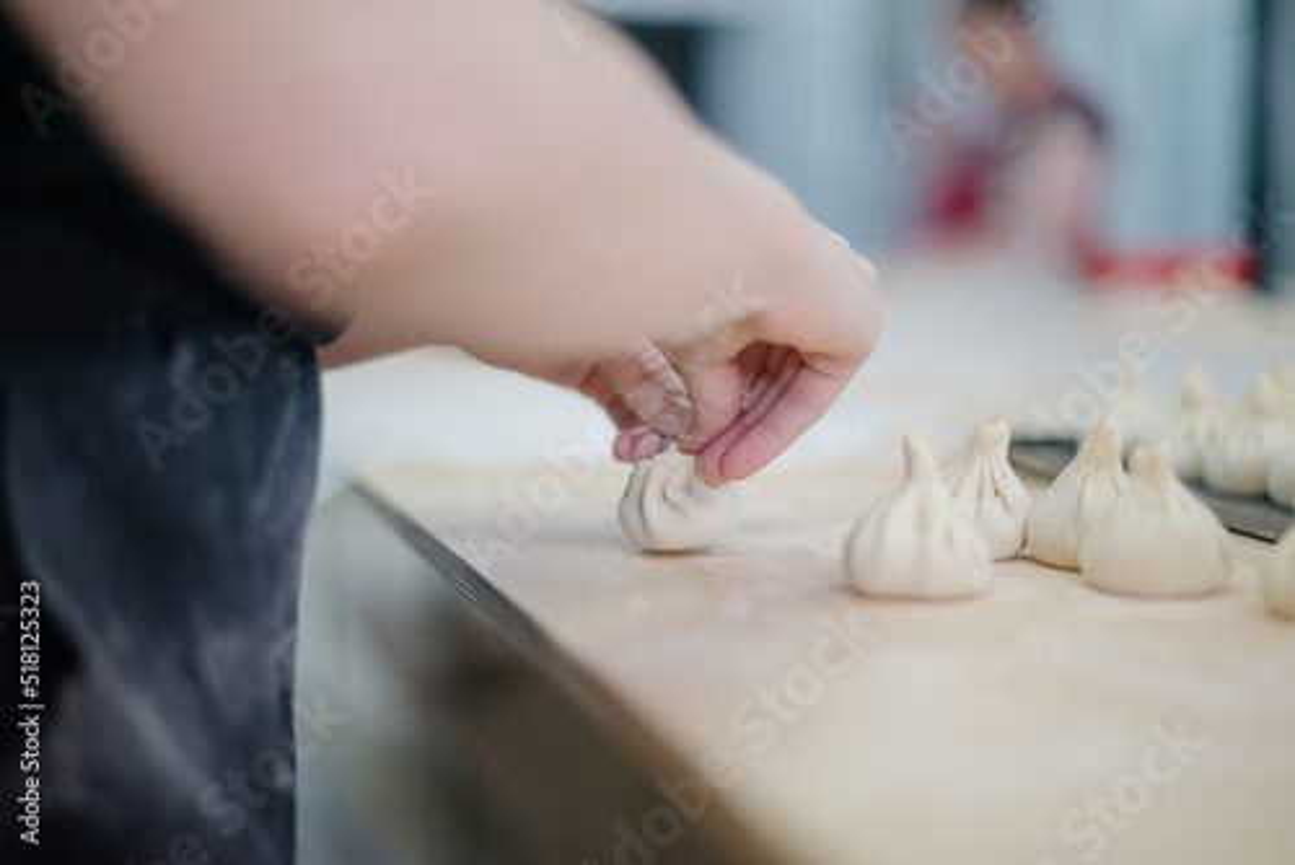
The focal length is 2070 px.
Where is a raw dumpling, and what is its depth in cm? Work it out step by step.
Pixel: (915, 539)
Edges: (910, 431), (918, 596)
Span in pixels = sqrt((918 - 910)**2 + (596 - 431)**2) = 165 px
True span ~ 6.3 cm
Distance from the camera = focal length * true span / span in pixels = 2070 * 6.3 / 165 = 79.0 cm
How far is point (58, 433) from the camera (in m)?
0.690
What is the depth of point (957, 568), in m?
0.781
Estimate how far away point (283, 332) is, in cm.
73.5
